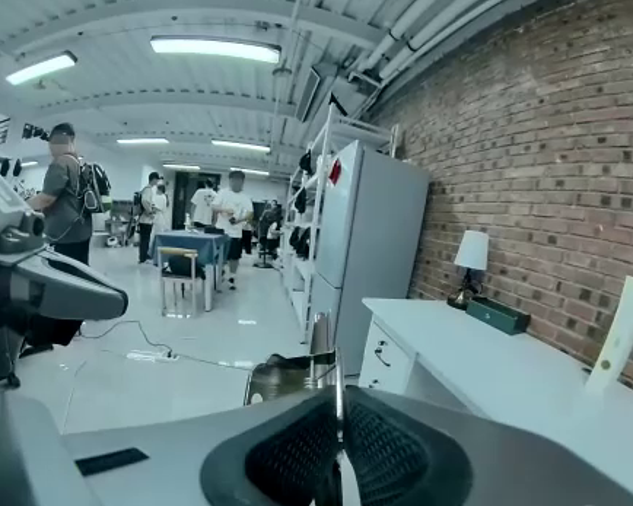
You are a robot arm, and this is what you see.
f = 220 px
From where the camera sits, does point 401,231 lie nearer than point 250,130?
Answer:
yes
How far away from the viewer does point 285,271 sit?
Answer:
3.12 m
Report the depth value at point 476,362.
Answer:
0.47 m
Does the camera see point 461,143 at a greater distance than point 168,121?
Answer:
no
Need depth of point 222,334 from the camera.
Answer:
1.81 m
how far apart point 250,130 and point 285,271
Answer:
3.38 m
